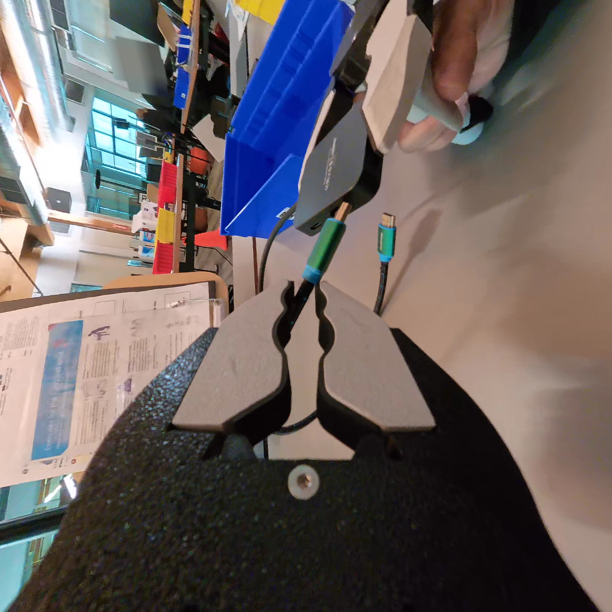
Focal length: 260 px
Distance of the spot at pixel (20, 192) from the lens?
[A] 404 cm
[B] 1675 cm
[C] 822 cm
A

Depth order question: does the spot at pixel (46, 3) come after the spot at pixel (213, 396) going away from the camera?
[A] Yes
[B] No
A

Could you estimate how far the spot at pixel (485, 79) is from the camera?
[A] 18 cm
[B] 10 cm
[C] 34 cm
A

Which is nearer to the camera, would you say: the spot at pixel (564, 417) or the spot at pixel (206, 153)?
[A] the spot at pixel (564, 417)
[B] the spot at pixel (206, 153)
A

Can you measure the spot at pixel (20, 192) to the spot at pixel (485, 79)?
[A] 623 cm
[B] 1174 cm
A

